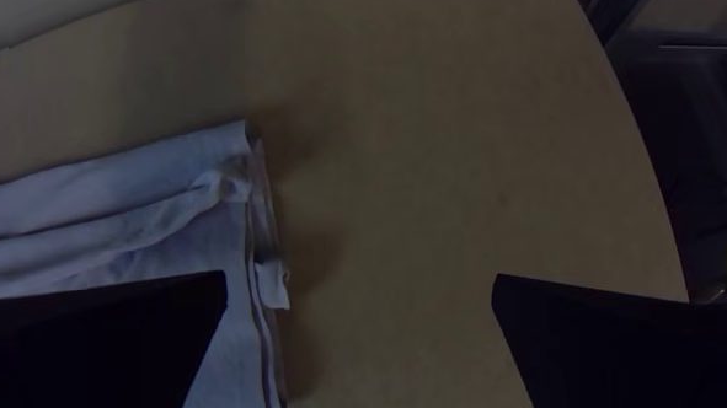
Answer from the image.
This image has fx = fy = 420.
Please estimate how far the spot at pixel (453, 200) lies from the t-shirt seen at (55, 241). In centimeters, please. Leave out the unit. 28.8
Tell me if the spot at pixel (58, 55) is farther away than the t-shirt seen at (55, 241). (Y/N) Y.
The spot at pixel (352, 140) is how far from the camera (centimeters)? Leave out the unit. 28.6
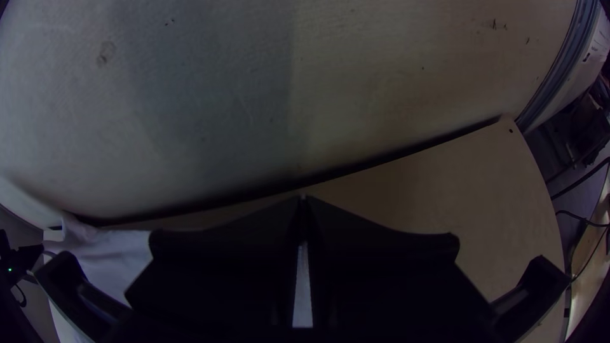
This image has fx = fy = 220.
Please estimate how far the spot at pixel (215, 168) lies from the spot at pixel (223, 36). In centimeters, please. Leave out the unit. 12.5
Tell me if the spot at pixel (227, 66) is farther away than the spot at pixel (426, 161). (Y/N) N.
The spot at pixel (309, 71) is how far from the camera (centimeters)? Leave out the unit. 11.7
